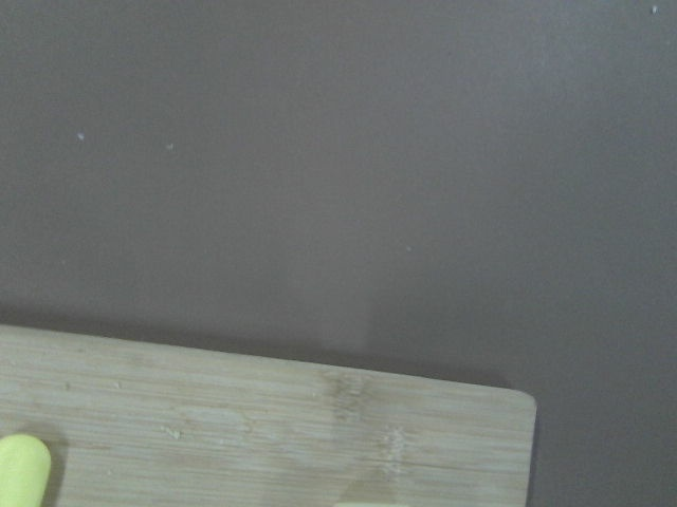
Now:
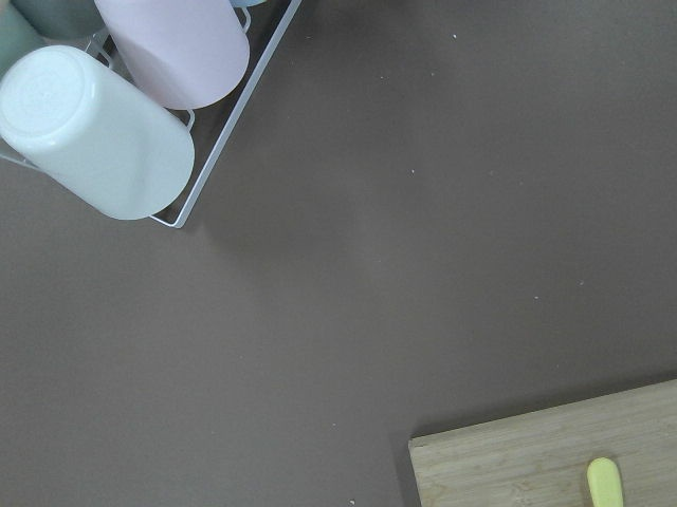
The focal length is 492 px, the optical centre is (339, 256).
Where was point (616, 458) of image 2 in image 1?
[62, 448]
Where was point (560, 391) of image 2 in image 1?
[45, 305]
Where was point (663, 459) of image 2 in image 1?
[151, 478]
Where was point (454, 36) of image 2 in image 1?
out of view
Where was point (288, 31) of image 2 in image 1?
out of view
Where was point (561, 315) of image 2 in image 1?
[107, 178]
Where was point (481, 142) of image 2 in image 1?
out of view
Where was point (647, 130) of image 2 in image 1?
out of view
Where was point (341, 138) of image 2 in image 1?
out of view
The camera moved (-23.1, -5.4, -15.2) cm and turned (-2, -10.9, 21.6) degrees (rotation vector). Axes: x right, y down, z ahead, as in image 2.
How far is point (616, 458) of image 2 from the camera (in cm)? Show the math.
In image 1: (62, 448)
Lens distortion: small
With the camera's turn undone = (62, 448) rotated by (2, 10.9, -21.6) degrees = (252, 481)
Disparity in x = 252 - 616 = -364 px
Pixels from centre = 252 - 339 = -87 px
Depth = (focal length * move right - pixels from centre * move ahead) / disparity = (492 * (-23.1) - (-87) * (-15.2)) / (-364) = (-11365.2 - 1322.4) / (-364) = -12687.6 / (-364) = 34.9 cm
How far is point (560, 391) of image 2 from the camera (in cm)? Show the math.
In image 1: (45, 305)
Lens distortion: small
With the camera's turn undone = (45, 305) rotated by (2, 10.9, -21.6) degrees = (191, 364)
Disparity in x = 191 - 560 = -369 px
Pixels from centre = 191 - 339 = -148 px
Depth = (focal length * move right - pixels from centre * move ahead) / disparity = (492 * (-23.1) - (-148) * (-15.2)) / (-369) = (-11365.2 - 2249.6) / (-369) = -13614.8 / (-369) = 36.9 cm
